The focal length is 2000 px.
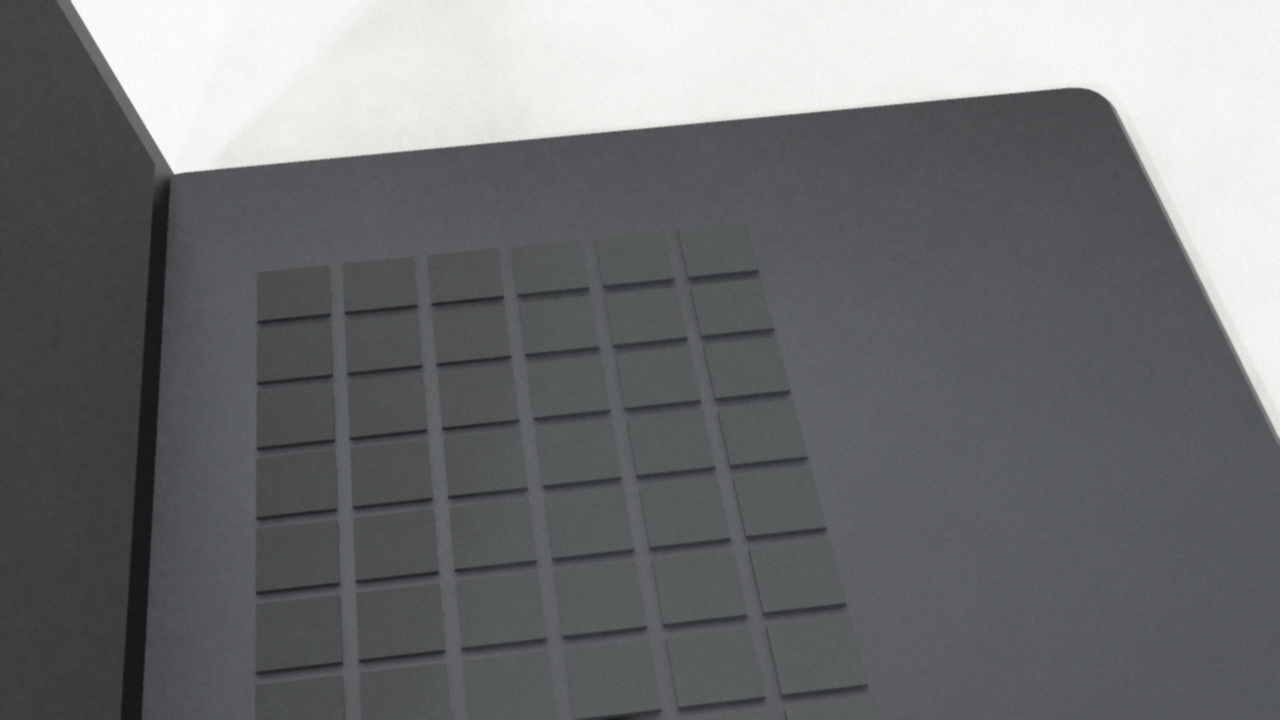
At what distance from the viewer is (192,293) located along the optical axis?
0.444m

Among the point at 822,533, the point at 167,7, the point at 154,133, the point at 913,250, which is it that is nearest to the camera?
the point at 822,533

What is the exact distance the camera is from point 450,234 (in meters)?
0.456

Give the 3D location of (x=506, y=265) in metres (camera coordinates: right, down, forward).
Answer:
(-0.030, -0.021, 0.449)

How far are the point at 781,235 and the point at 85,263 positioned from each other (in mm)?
153

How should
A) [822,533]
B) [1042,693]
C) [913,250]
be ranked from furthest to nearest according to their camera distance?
1. [913,250]
2. [822,533]
3. [1042,693]

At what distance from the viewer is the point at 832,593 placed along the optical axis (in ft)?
1.244

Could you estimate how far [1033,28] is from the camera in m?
0.530

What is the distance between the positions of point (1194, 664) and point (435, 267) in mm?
184

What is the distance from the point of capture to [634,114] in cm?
50.7

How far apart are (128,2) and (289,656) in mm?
244

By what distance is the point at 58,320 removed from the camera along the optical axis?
378 mm

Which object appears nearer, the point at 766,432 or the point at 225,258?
the point at 766,432

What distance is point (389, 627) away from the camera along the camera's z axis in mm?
375

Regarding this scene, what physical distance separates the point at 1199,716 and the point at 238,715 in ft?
0.569

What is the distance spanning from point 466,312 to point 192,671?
105mm

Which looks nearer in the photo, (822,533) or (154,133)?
(822,533)

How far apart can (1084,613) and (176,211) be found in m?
0.226

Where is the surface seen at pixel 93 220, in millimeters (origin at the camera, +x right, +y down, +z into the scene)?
(-113, -29, 412)

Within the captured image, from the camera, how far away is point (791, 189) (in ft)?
1.528

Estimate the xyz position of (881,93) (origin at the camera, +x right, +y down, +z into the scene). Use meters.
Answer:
(0.062, -0.068, 0.511)

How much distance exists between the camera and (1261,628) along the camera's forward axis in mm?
373

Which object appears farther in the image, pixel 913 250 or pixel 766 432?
pixel 913 250
